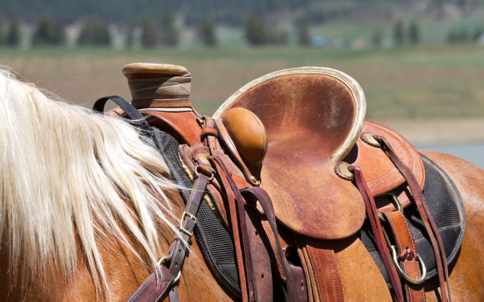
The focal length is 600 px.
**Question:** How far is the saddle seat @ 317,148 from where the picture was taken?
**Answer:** 44.6 inches

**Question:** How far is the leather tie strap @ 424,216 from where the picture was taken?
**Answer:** 43.3 inches

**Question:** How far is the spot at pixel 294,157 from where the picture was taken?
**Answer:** 43.2 inches

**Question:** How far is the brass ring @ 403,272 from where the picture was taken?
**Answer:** 40.9 inches

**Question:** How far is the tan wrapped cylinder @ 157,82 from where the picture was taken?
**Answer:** 40.6 inches

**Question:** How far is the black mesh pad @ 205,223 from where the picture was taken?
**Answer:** 36.2 inches

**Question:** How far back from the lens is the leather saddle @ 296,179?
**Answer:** 41.2 inches

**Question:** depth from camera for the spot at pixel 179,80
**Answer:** 40.9 inches

